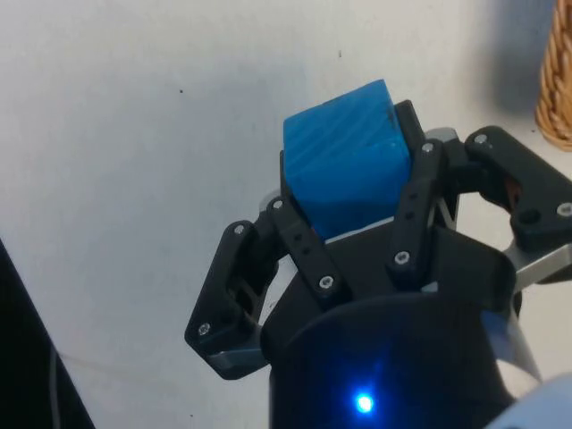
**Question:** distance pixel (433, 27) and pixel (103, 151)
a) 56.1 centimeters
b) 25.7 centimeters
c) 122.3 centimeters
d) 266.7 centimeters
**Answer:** b

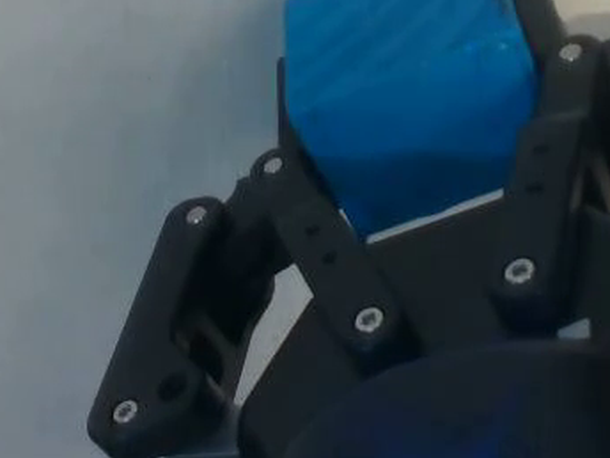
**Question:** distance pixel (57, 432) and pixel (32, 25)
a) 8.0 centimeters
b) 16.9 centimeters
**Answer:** b

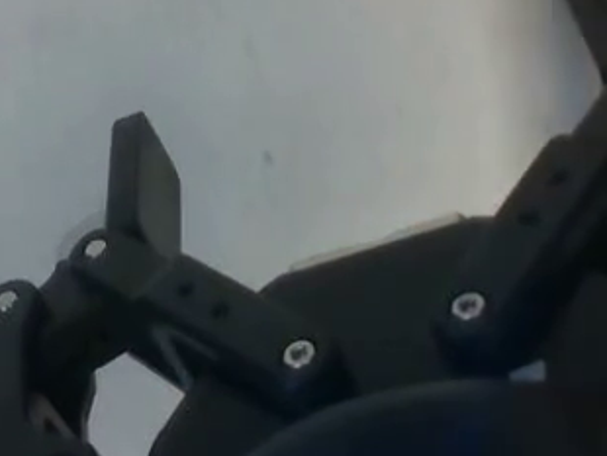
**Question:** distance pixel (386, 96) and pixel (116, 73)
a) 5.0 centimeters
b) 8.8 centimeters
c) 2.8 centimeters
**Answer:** b

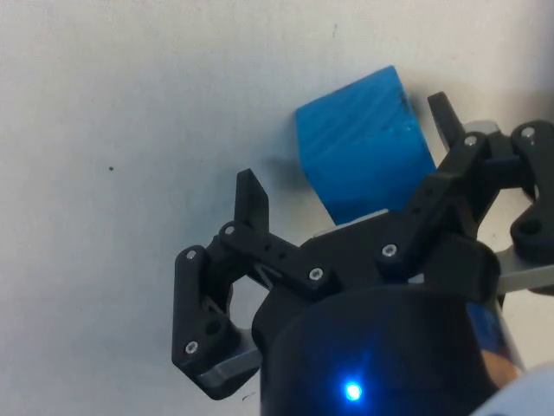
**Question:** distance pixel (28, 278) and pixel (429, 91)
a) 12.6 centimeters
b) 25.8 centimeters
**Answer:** b

